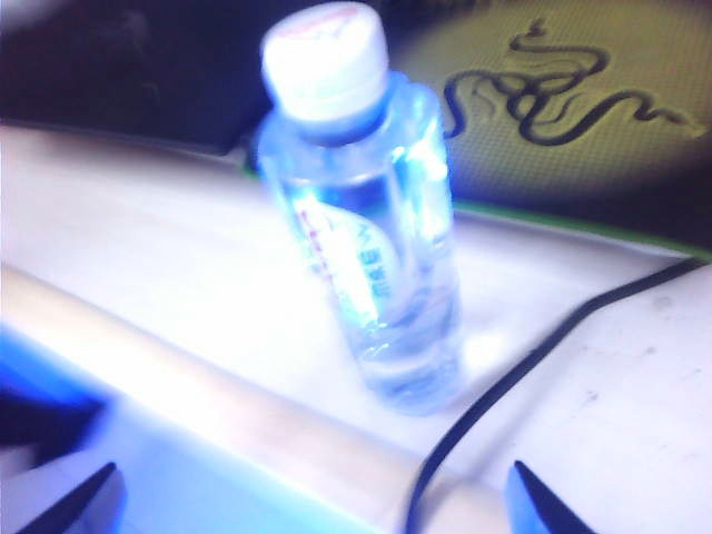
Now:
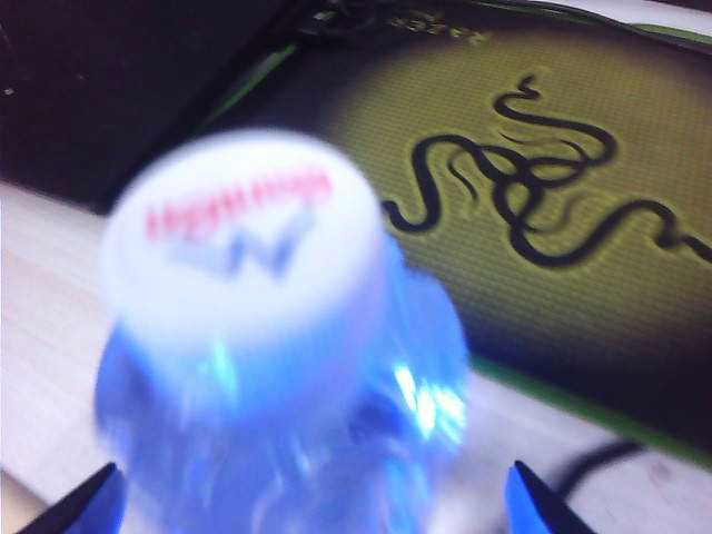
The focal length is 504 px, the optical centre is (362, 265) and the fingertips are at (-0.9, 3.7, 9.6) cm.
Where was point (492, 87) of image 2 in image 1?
[508, 32]
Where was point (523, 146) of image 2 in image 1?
[532, 68]
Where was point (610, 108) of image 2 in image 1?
[604, 31]
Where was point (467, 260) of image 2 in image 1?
[486, 149]
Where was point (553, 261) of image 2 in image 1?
[552, 141]
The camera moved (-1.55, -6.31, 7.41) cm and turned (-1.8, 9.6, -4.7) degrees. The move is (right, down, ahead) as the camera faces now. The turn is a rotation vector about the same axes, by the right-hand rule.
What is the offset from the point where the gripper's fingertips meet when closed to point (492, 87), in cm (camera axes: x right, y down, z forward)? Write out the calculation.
Match in image 1: (508, 32)
Lens distortion: small
Corrected for the turn = (508, 32) rotated by (1.8, -9.6, 4.7) degrees = (440, 31)
Shift in y = 31 - 87 = -56 px
Pixels from centre = 31 - 265 = -234 px
Depth = (focal length * move down - pixels from centre * move ahead) / shift = (504 * (-6.31) - (-234) * 7.41) / (-56) = (-3180.24 - (-1733.94)) / (-56) = -1446.3 / (-56) = 25.8 cm
Right of the camera = (x - centre x) * depth / focal length = (492 - 362) * 25.8 / 504 = 6.7 cm
Down from the camera = (y - centre y) * depth / focal length = (87 - 265) * 25.8 / 504 = -9.1 cm
From the fingertips = (right, down, depth) - fingertips = (6.7, -9.1, 25.8) - (-0.9, 3.7, 9.6) = (7.6, -12.8, 16.2) cm
If I closed now, would that point be between the fingertips? no
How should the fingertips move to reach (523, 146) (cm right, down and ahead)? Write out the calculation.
Match in image 1: (532, 68)
Lens distortion: small
Corrected for the turn = (532, 68) rotated by (1.8, -9.6, 4.7) degrees = (459, 69)
Shift in y = 69 - 146 = -77 px
Pixels from centre = 69 - 265 = -196 px
Depth = (focal length * move down - pixels from centre * move ahead) / shift = (504 * (-6.31) - (-196) * 7.41) / (-77) = (-3180.24 - (-1452.36)) / (-77) = -1727.88 / (-77) = 22.4 cm
Right of the camera = (x - centre x) * depth / focal length = (523 - 362) * 22.4 / 504 = 7.2 cm
Down from the camera = (y - centre y) * depth / focal length = (146 - 265) * 22.4 / 504 = -5.3 cm
From the fingertips = (right, down, depth) - fingertips = (7.2, -5.3, 22.4) - (-0.9, 3.7, 9.6) = (8.1, -9.0, 12.8) cm
If I closed now, would that point be between the fingertips? no
